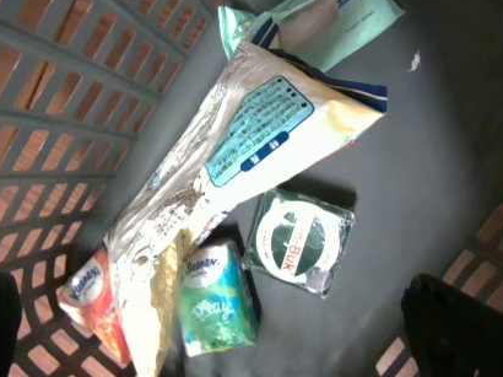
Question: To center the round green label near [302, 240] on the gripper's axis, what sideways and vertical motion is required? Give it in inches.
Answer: To line the gripper up with the round green label near [302, 240] in its own frame, it should move 2.6 in right and 4.0 in down.

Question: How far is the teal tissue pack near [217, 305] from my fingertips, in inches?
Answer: Measured from the fingertips, the teal tissue pack near [217, 305] is 7.8 in away.

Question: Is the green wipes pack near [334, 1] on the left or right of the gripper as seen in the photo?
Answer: From the hand's current position, the green wipes pack near [334, 1] is to the right.

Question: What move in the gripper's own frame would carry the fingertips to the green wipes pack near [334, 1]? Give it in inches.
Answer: In the end effector's own frame, reaching the green wipes pack near [334, 1] takes a move of 3.5 in right, 1.9 in up and 8.9 in forward.

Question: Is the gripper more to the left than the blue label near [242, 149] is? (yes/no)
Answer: yes

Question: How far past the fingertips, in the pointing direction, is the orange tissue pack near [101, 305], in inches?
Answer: The gripper's remaining advance to be level with the orange tissue pack near [101, 305] is 5.7 in.

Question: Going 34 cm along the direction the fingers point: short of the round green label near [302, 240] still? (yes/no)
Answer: no

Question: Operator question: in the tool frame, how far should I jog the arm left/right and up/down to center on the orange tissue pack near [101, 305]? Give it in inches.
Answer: In the gripper's frame, pointing the fingers straight at the orange tissue pack near [101, 305] calls for a shift of 3.1 in left and 6.1 in down.

